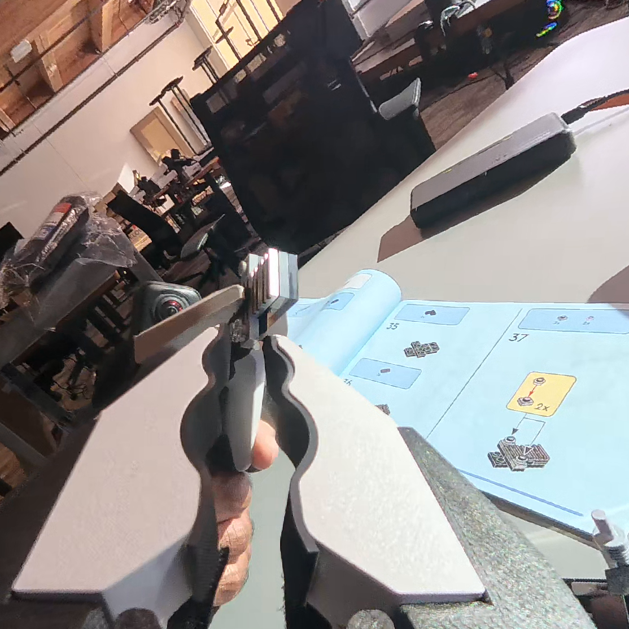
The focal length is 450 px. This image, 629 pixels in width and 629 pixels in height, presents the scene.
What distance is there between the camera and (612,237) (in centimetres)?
30.8

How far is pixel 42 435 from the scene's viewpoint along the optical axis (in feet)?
7.601

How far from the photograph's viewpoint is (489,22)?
114.4 cm

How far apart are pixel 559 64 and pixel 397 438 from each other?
62.8cm

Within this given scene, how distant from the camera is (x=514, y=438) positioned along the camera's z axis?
0.225 m

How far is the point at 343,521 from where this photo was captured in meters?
0.072

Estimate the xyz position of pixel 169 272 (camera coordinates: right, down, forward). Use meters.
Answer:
(-1.354, -0.347, 4.117)

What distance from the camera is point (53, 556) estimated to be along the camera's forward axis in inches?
2.31

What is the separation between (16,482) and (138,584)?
12.507ft

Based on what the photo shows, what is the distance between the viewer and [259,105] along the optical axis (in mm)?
1347

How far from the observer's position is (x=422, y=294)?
0.373 m

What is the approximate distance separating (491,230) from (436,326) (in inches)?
4.31

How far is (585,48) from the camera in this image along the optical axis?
584 mm

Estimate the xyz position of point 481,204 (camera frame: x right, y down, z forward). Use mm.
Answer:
(139, -88, 434)

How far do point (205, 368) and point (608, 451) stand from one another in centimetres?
17.7

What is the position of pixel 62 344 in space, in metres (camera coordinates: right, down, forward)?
(-1.539, 0.197, 2.583)
